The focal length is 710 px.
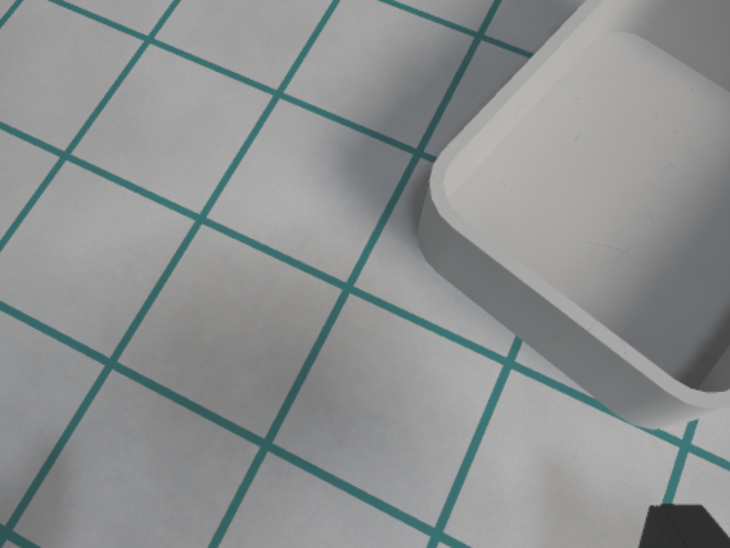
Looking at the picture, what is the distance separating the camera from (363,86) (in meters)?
0.21

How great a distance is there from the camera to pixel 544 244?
0.20 meters

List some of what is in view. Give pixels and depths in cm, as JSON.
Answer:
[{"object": "tray", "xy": [645, 196], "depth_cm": 20.1}]

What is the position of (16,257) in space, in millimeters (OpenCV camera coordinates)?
(-98, -5, 193)

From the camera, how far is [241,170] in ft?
0.67

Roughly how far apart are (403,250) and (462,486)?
0.06 meters

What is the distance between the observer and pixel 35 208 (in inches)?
7.80

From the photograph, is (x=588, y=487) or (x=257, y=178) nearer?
(x=588, y=487)

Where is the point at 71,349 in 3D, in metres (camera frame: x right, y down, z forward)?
(-0.078, 0.020, 0.184)

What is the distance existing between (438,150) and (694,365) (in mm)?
89

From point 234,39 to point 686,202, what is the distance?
14.3cm

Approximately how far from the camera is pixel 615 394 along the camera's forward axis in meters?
0.17

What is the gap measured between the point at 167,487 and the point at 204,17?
14.4cm

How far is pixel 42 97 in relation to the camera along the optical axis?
21.1 cm

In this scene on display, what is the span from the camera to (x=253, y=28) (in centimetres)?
22.2

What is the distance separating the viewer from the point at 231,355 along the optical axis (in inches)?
7.28
